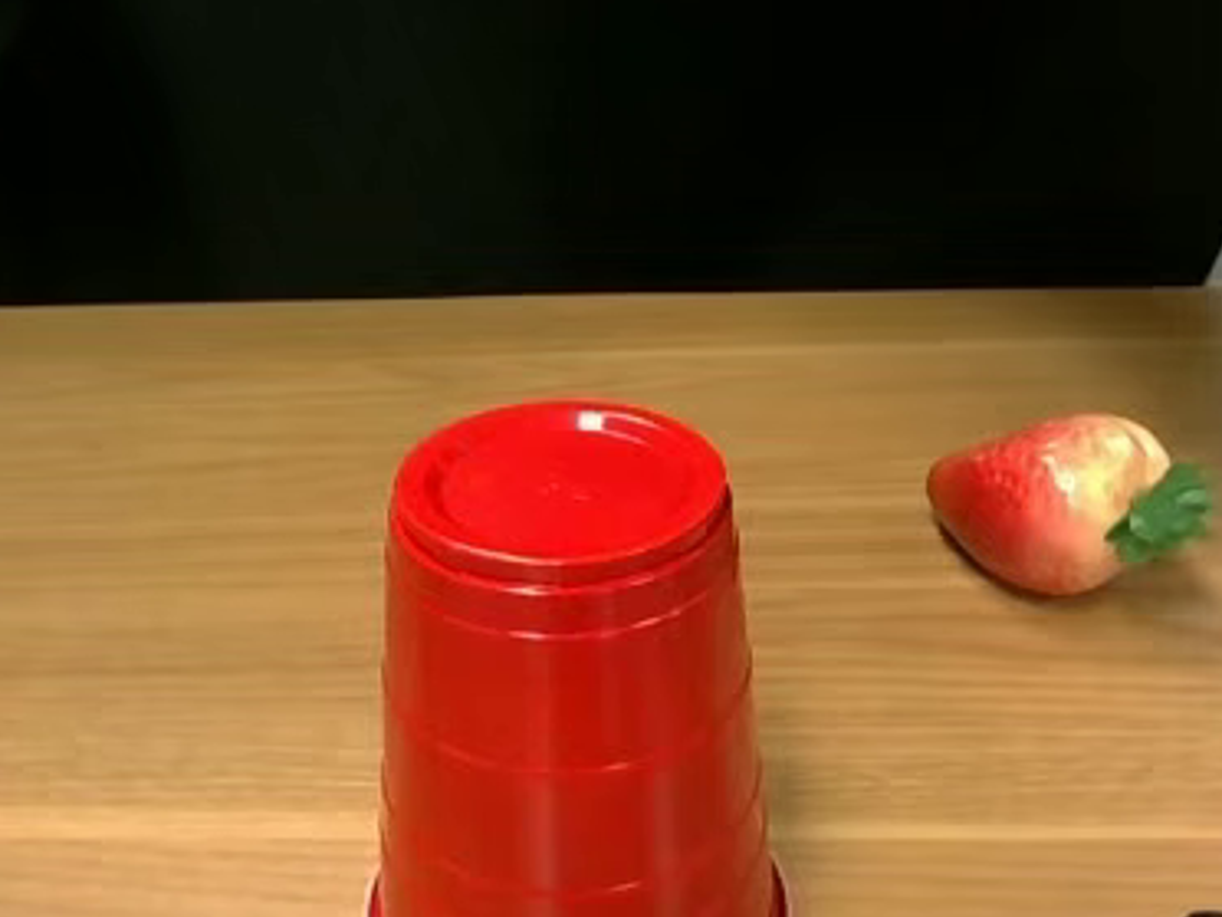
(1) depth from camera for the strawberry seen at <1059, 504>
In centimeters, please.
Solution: 36.8 cm
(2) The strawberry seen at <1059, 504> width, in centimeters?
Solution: 6.6 cm
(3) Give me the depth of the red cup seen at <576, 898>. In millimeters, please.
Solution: 237 mm
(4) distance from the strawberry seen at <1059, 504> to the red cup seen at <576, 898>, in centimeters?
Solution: 20.9 cm
